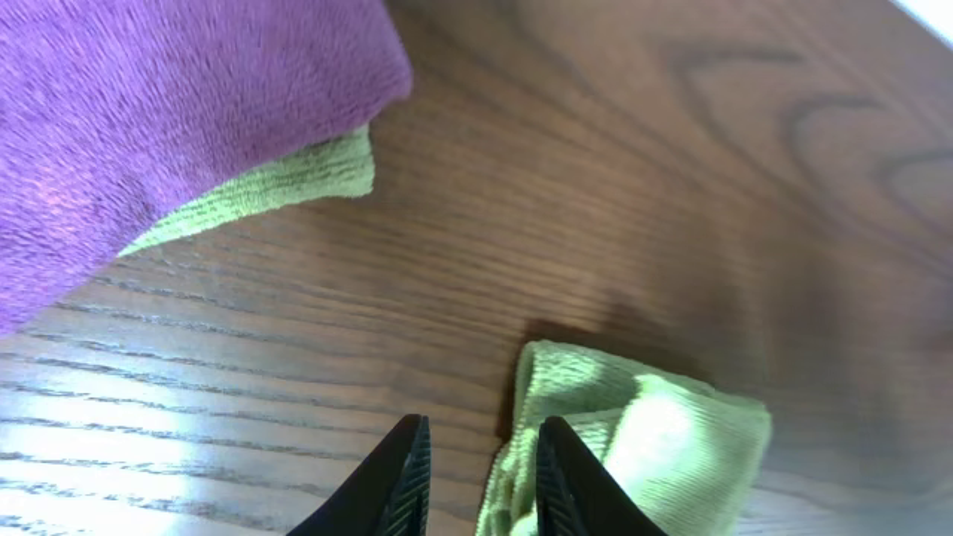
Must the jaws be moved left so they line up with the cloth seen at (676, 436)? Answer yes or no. No
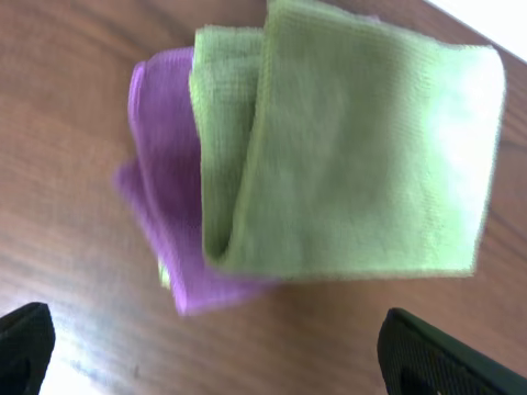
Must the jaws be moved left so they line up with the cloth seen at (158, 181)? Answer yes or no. Yes
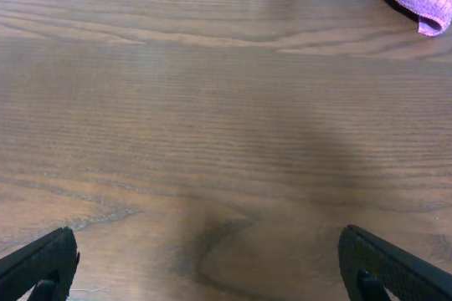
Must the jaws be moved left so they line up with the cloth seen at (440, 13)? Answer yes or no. No
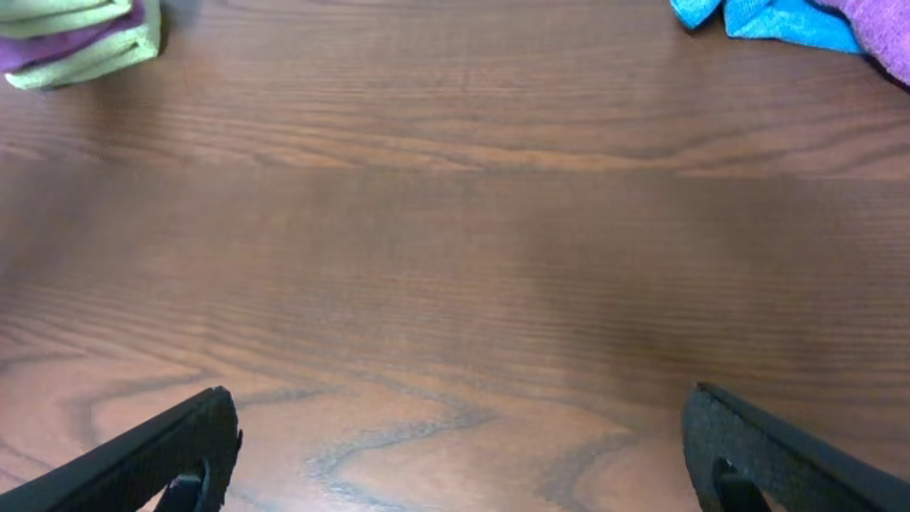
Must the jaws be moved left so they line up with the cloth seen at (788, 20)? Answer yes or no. No
